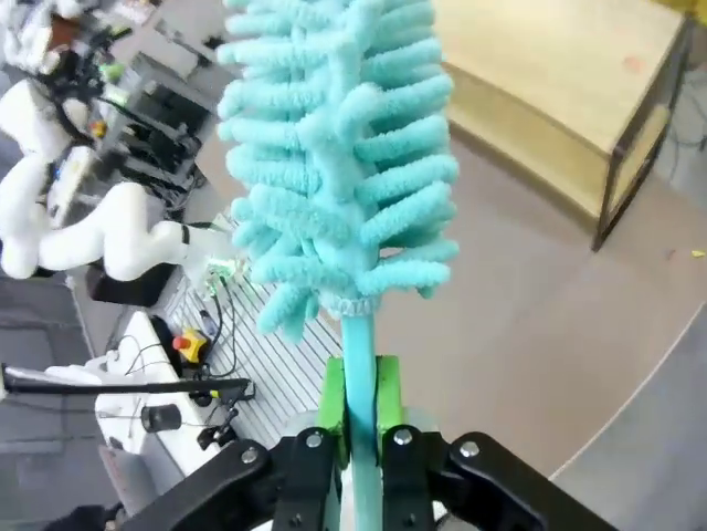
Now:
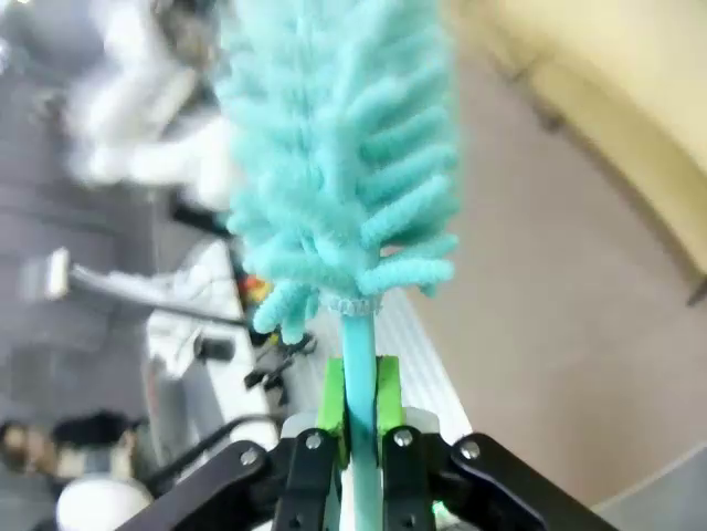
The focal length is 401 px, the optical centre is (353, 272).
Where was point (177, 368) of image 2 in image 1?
[133, 446]
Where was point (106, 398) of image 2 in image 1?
[79, 494]
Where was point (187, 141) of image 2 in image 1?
[85, 221]
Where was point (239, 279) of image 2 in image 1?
[167, 343]
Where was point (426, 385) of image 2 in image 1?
hidden
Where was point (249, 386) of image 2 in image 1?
[204, 446]
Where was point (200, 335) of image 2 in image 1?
[145, 408]
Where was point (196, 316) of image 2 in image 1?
[136, 390]
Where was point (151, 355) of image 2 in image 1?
[107, 440]
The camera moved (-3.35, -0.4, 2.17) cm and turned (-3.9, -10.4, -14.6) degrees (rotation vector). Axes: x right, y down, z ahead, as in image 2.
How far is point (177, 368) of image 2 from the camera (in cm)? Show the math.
Match in image 1: (133, 446)
Lens distortion: too large to triangulate
Depth ≈ 127.3 cm
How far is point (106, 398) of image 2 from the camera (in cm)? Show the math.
Match in image 1: (79, 494)
Lens distortion: too large to triangulate
Depth ≈ 294.2 cm
